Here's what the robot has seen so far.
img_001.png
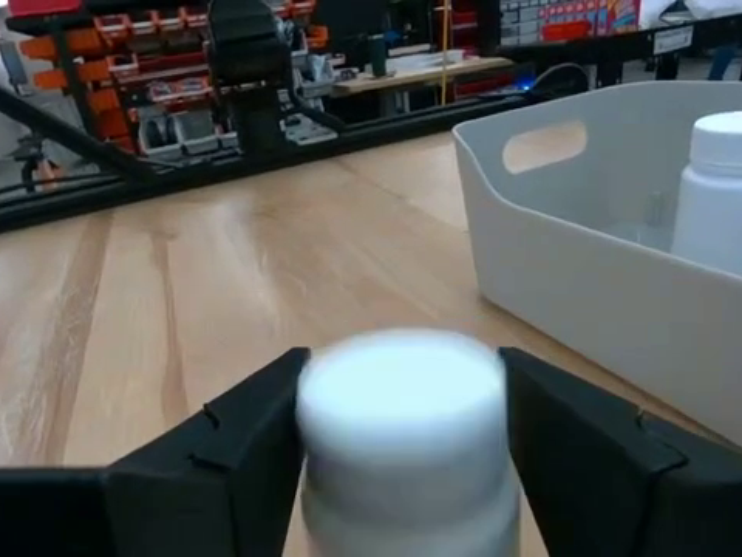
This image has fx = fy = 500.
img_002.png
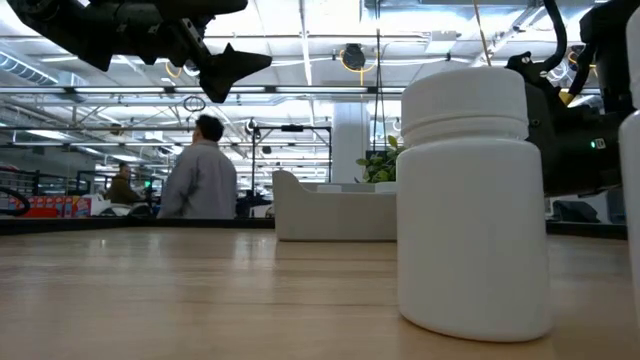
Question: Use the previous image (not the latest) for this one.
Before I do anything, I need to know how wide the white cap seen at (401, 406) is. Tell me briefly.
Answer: The estimated width of the white cap seen at (401, 406) is 0.033 meters.

